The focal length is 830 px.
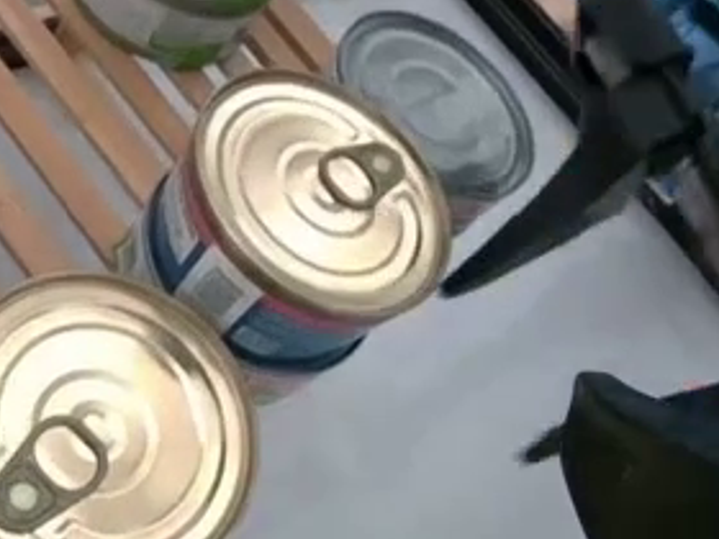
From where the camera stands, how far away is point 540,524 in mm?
562

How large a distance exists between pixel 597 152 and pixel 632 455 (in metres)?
0.193

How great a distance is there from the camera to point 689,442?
0.090 m

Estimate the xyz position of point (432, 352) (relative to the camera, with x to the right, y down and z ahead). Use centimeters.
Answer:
(4.6, 5.7, 58.9)

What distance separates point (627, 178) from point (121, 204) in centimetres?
17.3

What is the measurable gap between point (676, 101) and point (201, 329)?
0.160 meters

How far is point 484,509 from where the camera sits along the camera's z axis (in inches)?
21.39

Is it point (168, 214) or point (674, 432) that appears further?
point (168, 214)

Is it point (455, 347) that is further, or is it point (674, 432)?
point (455, 347)

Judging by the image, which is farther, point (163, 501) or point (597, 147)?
point (597, 147)

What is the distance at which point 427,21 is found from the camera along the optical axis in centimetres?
34.1

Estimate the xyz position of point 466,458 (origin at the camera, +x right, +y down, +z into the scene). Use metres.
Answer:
(0.065, 0.122, 0.558)

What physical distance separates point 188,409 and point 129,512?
33 millimetres

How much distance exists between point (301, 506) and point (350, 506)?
33 millimetres

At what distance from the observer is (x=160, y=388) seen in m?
0.220

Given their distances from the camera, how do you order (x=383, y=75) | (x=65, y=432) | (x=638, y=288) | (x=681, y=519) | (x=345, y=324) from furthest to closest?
(x=638, y=288) → (x=383, y=75) → (x=345, y=324) → (x=65, y=432) → (x=681, y=519)

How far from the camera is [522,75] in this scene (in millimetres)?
837

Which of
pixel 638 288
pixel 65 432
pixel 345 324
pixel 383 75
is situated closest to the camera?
pixel 65 432

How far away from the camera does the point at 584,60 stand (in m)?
0.318

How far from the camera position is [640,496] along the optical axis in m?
0.096

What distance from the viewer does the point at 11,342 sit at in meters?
0.201

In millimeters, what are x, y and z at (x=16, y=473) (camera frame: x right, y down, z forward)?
(-82, 49, 187)

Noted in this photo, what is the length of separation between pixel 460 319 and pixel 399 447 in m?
0.126
